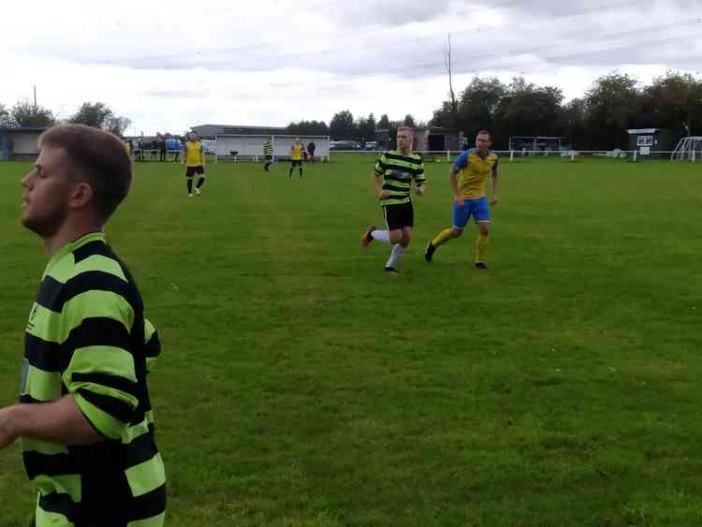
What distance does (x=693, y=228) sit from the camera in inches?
650

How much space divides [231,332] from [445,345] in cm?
218

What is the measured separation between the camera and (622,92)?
78500 millimetres

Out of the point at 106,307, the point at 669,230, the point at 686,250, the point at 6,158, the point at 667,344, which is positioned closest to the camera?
the point at 106,307

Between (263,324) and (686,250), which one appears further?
(686,250)

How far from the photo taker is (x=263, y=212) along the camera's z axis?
20.1 meters

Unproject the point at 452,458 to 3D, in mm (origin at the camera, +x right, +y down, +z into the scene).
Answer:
(633, 1213, 4762)

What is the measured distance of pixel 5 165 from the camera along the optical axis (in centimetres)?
4844

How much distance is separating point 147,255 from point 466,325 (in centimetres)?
656

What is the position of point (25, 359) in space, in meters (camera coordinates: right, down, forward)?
(-0.85, 0.25, 2.00)

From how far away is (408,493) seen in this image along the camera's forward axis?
429 centimetres

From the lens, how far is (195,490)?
14.2 feet

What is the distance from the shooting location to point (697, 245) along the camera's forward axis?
14.0 m

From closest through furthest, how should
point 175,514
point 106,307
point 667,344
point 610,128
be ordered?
1. point 106,307
2. point 175,514
3. point 667,344
4. point 610,128

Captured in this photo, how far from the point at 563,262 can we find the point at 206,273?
567 centimetres

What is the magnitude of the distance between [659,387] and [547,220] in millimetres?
12537

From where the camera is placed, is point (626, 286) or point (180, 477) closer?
point (180, 477)

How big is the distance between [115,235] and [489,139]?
7.78 m

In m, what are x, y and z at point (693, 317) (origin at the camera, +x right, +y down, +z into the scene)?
(3.84, 0.61, 8.58)

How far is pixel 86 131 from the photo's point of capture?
6.61ft

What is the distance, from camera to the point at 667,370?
6.62 meters

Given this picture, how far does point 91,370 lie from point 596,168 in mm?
48014

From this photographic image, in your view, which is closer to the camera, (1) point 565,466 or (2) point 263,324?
(1) point 565,466
